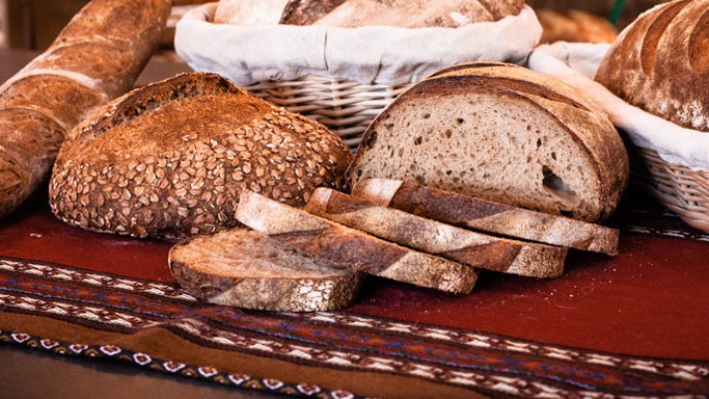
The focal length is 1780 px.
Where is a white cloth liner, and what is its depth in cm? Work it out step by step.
Position in the image: (345, 48)
Edges: (176, 51), (535, 45)
Apparent size = √((535 − 176)² + (51 − 45)²) = 359 px
Physical size ≈ 25.8 cm
Distance = focal length × physical size ÷ apparent size = 1780 × 25.8 ÷ 359 = 127.9 cm
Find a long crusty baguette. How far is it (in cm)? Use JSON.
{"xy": [33, 117], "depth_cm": 127.6}
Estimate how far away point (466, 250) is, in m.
1.09
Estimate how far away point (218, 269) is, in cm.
107.7
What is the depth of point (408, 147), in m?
1.18
